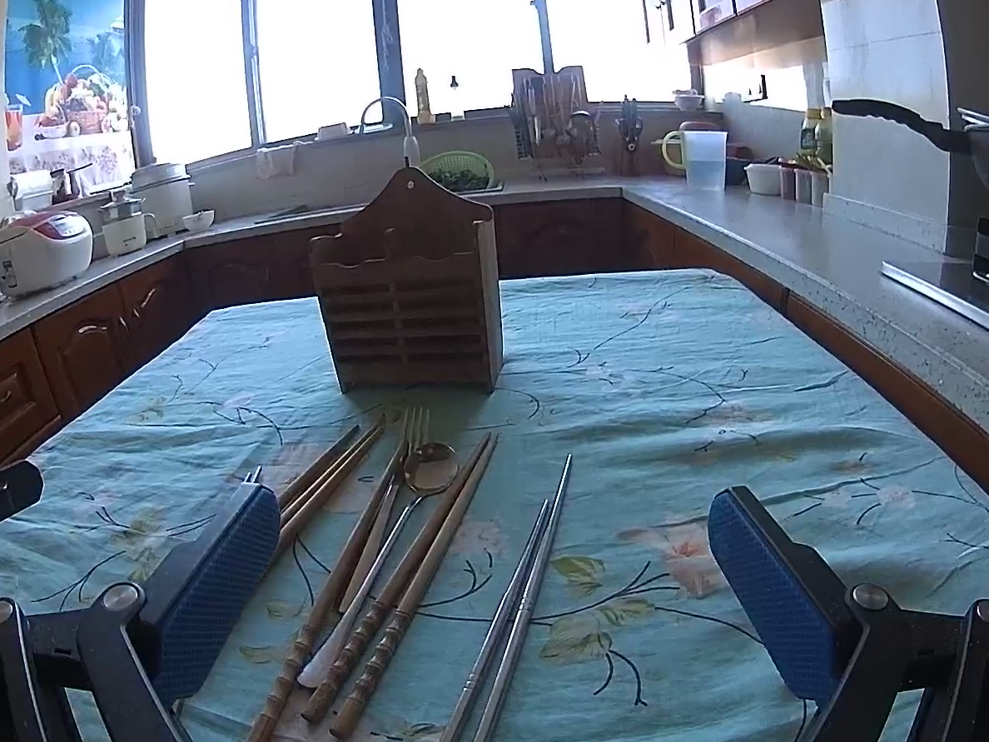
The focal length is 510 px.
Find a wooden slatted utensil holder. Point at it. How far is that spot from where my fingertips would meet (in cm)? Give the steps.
Where the fingertips would meet: pixel (496, 480), depth ≈ 12.9 cm
Wooden slatted utensil holder: pixel (411, 301), depth ≈ 41.4 cm
Ahead = object depth − fingertip depth = 41.4 − 12.9 = 28.5 cm
Right of the fingertips ≈ -6.6 cm
Down from the fingertips ≈ -6.7 cm
Distance = √(ahead² + right² + down²) = √(28.5² + (-6.6)² + (-6.7)²) = 30.0 cm
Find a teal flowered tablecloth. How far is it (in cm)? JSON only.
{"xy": [690, 401], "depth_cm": 37.4}
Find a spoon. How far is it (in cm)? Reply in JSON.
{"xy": [432, 476], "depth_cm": 31.5}
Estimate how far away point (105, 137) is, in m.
1.726
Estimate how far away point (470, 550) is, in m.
0.259
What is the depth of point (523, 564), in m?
0.245
